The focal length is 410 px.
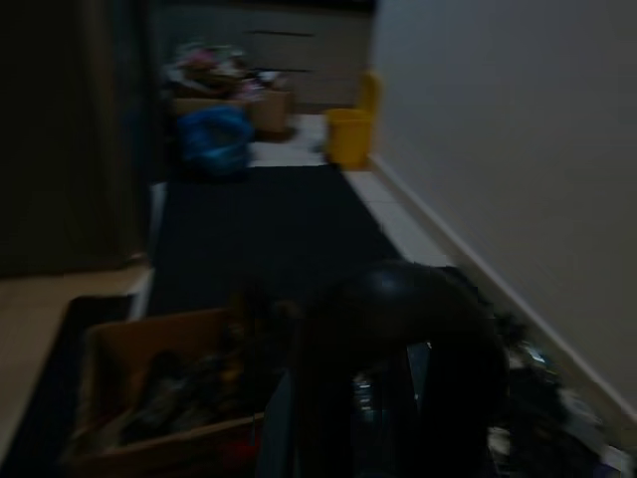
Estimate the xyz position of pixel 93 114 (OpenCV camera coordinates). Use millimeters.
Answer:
(-597, -325, 1058)

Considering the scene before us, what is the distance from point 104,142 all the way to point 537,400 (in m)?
1.325

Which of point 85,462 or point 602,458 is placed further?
point 602,458

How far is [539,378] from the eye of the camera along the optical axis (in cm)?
107.0

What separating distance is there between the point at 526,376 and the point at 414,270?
1198mm

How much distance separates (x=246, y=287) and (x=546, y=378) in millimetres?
823

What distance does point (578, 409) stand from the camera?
0.993 m

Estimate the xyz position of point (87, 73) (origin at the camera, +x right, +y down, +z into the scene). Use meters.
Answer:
(-0.583, -0.411, 1.008)

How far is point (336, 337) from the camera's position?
53 mm

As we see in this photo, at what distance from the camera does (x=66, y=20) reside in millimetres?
948

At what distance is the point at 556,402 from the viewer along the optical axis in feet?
3.320

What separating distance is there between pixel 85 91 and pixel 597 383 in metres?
1.468

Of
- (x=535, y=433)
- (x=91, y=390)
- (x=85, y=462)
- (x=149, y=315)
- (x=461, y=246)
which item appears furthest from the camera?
(x=461, y=246)

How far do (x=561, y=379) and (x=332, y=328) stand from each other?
1249 mm

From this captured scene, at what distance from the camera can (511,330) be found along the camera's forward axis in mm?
1142

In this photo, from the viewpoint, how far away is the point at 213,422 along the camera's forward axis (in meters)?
0.842

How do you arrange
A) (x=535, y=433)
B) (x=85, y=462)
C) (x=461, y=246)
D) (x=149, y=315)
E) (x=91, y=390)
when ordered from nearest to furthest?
1. (x=85, y=462)
2. (x=91, y=390)
3. (x=535, y=433)
4. (x=149, y=315)
5. (x=461, y=246)

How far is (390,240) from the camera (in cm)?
163.0

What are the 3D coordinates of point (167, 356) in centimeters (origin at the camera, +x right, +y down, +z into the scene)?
(-36.1, 27.8, 95.0)

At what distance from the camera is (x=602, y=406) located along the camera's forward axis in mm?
974

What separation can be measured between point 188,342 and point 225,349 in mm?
105

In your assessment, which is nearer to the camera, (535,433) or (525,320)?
(535,433)

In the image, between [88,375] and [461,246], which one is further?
[461,246]
